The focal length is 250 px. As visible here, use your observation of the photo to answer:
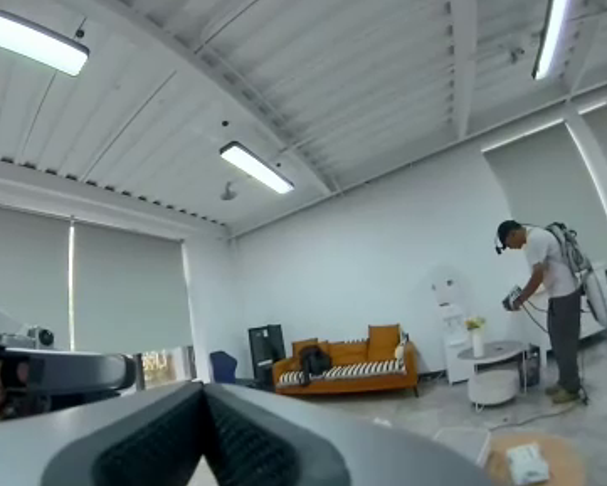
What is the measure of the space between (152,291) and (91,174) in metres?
1.69

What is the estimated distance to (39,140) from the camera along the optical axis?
134.9 centimetres

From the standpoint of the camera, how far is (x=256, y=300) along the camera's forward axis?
4.22m

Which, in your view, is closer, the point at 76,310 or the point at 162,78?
the point at 162,78

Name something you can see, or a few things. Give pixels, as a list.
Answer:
- package (528, 463)

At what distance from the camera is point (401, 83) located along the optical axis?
237.7cm

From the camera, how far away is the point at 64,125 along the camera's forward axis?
1389 millimetres

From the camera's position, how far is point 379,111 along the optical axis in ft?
8.93

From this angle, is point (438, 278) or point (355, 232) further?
point (355, 232)

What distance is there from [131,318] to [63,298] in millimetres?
885

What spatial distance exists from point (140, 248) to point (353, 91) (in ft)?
10.20

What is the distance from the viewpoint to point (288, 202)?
13.439 feet

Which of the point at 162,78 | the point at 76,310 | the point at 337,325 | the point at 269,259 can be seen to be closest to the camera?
the point at 162,78

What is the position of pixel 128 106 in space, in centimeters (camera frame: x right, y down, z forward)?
(-131.6, -116.0, 158.2)

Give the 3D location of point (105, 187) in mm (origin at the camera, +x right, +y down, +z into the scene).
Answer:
(-2260, -716, 2324)

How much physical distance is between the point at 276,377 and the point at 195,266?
2.03 metres

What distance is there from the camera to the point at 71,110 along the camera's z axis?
4.326 ft

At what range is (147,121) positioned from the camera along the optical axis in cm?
181.2
